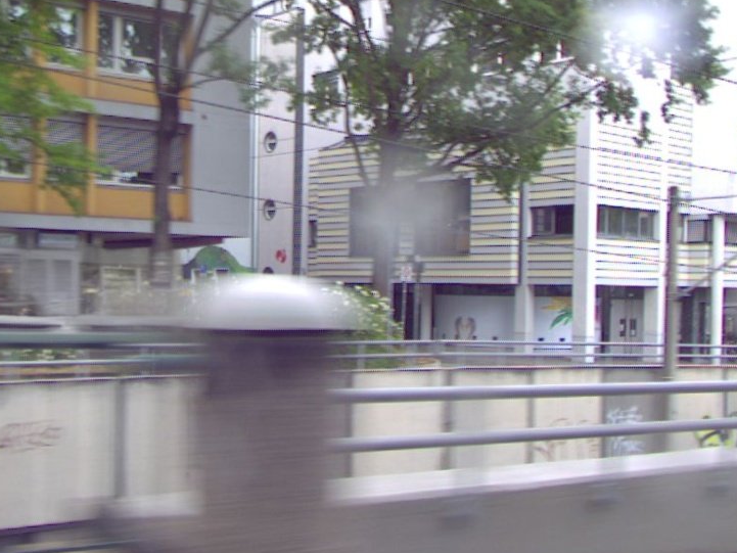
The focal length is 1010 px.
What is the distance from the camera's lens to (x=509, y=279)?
42.3 m

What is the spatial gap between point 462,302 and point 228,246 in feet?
51.6

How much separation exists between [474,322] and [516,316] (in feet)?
7.47

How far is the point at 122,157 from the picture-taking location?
30.6m

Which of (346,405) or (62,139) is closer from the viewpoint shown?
(346,405)

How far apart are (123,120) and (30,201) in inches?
155

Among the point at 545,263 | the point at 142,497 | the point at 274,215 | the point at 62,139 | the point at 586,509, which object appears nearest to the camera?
the point at 586,509

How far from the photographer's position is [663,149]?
43021 millimetres

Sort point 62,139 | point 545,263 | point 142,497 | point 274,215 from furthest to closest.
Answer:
point 274,215, point 545,263, point 62,139, point 142,497

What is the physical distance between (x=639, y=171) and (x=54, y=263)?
2305 centimetres

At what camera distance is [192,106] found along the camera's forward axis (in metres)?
31.7

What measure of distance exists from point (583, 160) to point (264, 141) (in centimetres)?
1880

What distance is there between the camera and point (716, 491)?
6.01m

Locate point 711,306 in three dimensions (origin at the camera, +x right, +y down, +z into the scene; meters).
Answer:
(13.68, 1.21, 43.63)

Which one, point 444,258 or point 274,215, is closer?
point 444,258

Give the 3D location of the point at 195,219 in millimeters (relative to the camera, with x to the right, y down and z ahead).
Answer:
(-5555, -1750, 31692)

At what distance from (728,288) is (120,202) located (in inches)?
1148

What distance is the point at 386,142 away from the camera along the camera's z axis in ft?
95.1

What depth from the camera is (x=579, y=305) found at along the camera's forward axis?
3892 cm

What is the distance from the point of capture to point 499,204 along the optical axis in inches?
1591

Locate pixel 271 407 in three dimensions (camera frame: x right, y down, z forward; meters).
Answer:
(-0.26, 0.33, 2.63)

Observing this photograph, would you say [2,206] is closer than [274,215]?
Yes

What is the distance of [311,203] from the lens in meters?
49.0
